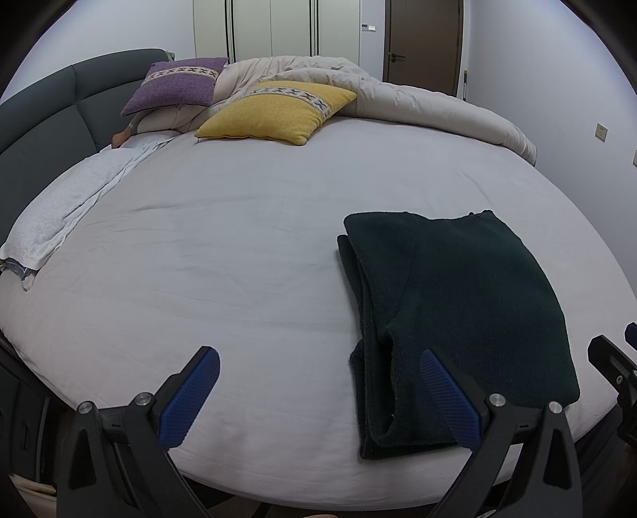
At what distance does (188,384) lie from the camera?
77 millimetres

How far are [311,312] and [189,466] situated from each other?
0.588 ft

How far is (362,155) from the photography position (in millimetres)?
499

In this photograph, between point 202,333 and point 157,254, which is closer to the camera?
point 202,333

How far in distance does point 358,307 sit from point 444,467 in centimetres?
16.7

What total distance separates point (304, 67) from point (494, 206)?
101.6 cm

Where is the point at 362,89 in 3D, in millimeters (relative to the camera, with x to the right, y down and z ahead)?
(159, -664, 685)

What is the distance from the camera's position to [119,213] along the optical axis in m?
0.39

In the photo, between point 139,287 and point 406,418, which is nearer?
point 406,418

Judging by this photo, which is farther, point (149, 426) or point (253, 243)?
point (253, 243)

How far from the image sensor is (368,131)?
0.65m

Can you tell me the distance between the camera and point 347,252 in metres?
0.27

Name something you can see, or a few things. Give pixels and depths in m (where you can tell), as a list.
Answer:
- dark green knit garment [458, 311]
- bed [247, 247]: 0.292 m

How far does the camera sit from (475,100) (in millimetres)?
1638

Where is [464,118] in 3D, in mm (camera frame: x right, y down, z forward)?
(543, -582, 654)

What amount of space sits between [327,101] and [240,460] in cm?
85.0

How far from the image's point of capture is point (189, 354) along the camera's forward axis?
19.4 centimetres

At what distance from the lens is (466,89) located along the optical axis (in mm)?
1741
